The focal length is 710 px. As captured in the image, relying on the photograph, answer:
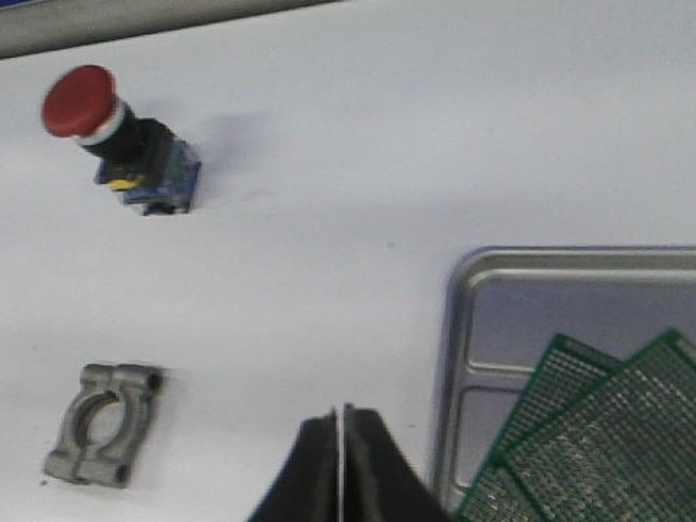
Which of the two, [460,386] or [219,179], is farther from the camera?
[219,179]

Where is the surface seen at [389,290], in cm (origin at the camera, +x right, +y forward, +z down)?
(1.8, 30.5, 1.3)

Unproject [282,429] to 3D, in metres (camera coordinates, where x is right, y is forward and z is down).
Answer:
(-0.027, 0.291, 0.069)

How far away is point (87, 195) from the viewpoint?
0.403m

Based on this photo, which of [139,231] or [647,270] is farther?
[139,231]

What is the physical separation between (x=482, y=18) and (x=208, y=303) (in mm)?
195

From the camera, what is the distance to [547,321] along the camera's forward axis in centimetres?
27.3

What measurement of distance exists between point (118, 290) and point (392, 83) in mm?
174

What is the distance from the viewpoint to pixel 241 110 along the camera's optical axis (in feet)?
1.282

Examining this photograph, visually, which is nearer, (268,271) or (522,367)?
(522,367)

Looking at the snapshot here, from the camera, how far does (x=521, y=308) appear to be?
27.9cm

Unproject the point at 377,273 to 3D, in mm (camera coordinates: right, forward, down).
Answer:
(13, 312, 5)

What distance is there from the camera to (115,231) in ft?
1.248

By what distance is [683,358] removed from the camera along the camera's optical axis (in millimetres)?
250

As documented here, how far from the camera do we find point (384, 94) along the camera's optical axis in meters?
0.360

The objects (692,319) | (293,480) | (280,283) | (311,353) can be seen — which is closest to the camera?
(293,480)

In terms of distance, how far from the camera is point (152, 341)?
336mm

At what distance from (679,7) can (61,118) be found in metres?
0.275

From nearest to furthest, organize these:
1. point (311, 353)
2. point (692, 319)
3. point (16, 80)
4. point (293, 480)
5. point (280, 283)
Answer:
point (293, 480) → point (692, 319) → point (311, 353) → point (280, 283) → point (16, 80)

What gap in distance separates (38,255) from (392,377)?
0.223 meters

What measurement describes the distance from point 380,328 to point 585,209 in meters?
0.095

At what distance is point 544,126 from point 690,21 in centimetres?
7.7

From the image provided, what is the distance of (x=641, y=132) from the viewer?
0.300 metres
